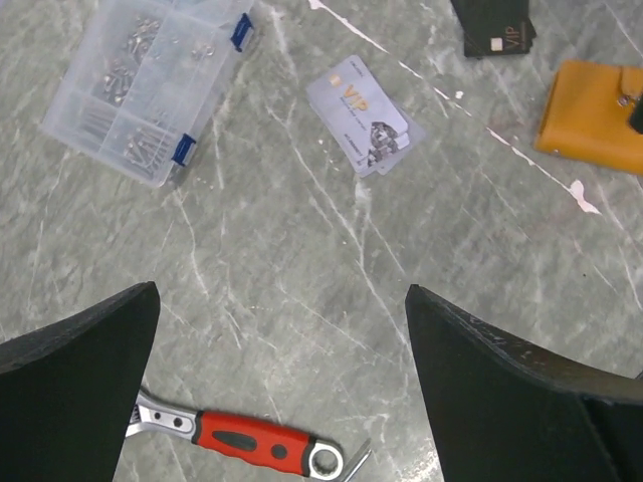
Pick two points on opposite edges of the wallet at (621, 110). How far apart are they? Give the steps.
Actual span ≈ 7.9 cm
Endpoints: (608, 167), (631, 67)
Apparent span = √((631 - 608)² + (167 - 67)²) = 103 px
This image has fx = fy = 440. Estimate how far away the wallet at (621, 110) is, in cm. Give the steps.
Distance from the camera = focal length × actual span / apparent span = 440 × 7.9 / 103 = 33.7 cm
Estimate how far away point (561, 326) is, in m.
0.350
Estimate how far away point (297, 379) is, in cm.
38.6
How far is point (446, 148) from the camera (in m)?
0.378
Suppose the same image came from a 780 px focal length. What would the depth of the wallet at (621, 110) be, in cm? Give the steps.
Distance from the camera = focal length × actual span / apparent span = 780 × 7.9 / 103 = 59.8 cm
